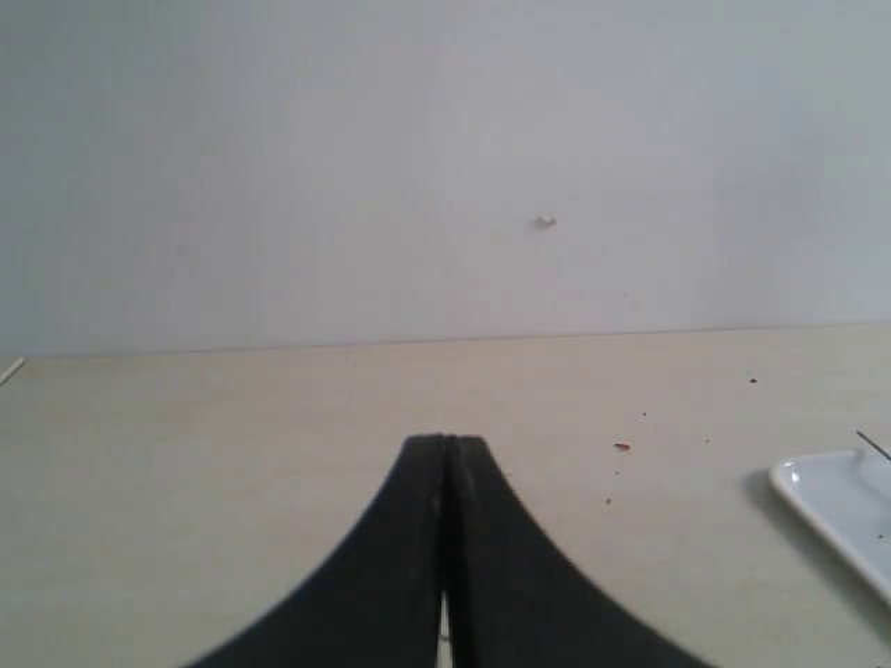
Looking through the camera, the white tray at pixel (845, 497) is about 46.1 cm away.
